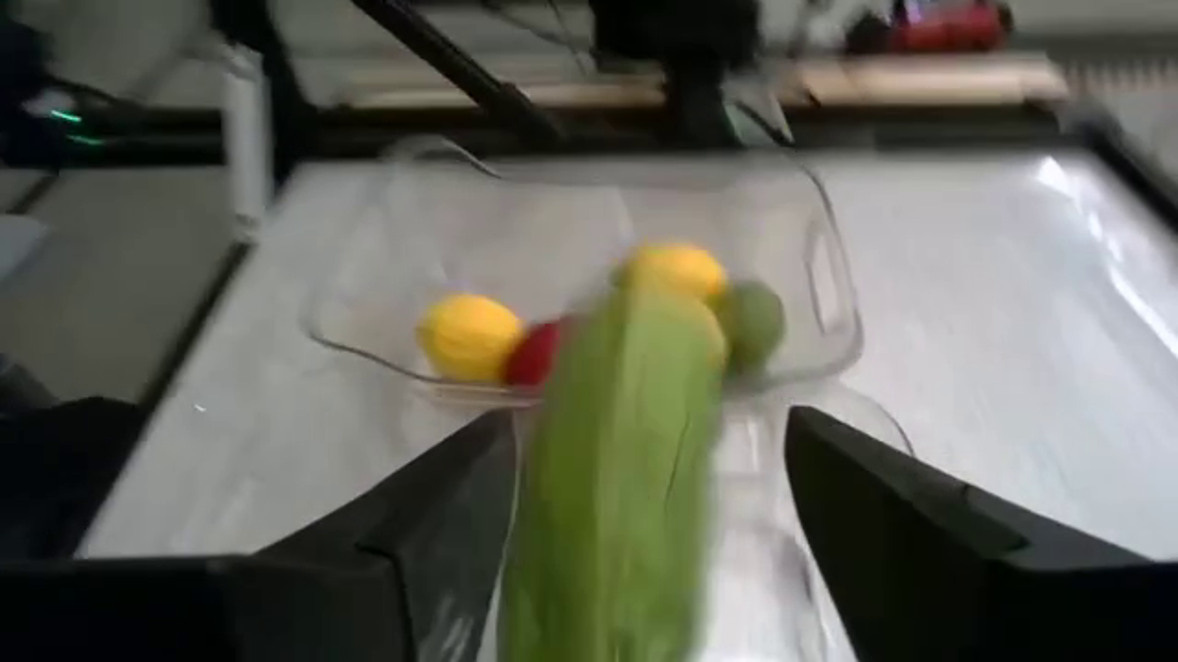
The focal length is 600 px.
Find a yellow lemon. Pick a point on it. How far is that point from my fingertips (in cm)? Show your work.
Where the fingertips would meet: pixel (648, 437), depth ≈ 10.9 cm
Yellow lemon: pixel (468, 330), depth ≈ 33.4 cm
Ahead = object depth - fingertip depth = 33.4 - 10.9 = 22.5 cm
Right of the fingertips ≈ -7.8 cm
Down from the fingertips ≈ -2.2 cm
Straight-line distance = √(ahead² + right² + down²) = √(22.5² + (-7.8)² + (-2.2)²) = 23.9 cm
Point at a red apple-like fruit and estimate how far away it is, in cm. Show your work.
Position in the image: (529, 361)
Opposite edges: (521, 385), (542, 324)
Span in the image = √((542 - 521)² + (385 - 324)²) = 65 px
Real span ≈ 3.6 cm
Distance from the camera = focal length × real span / span in the image = 600 × 3.6 / 65 = 33.2 cm
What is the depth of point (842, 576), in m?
0.085
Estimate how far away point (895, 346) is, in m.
0.395
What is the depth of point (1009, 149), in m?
0.542
